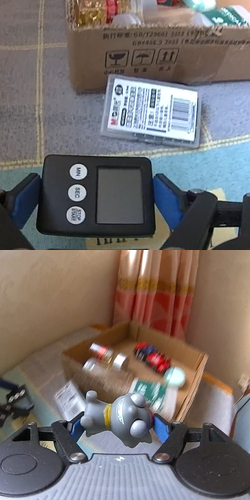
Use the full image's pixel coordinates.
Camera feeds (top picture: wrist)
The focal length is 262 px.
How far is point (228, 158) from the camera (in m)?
0.219
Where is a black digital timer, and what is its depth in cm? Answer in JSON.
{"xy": [94, 194], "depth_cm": 14.2}
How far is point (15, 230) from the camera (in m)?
0.072
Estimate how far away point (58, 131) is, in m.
0.228
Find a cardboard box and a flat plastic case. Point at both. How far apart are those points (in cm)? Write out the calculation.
Cardboard box: pixel (170, 55), depth ≈ 22.8 cm
Flat plastic case: pixel (151, 112), depth ≈ 22.2 cm
Gap across the image ≈ 5.5 cm
Depth gap = 22.8 − 22.2 = 0.6 cm
Distance = √(gap across the image² + depth gap²) = √(5.5² + 0.6²) = 5.5 cm
